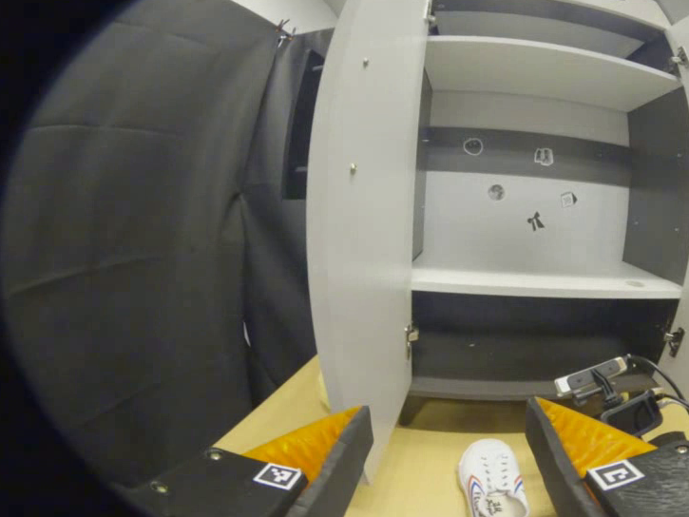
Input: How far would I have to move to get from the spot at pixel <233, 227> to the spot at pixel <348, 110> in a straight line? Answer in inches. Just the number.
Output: 31.1
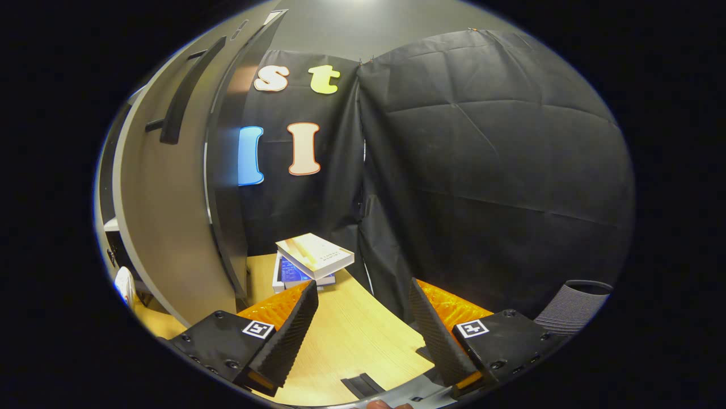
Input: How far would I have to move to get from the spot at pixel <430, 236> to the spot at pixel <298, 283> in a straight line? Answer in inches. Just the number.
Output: 20.0
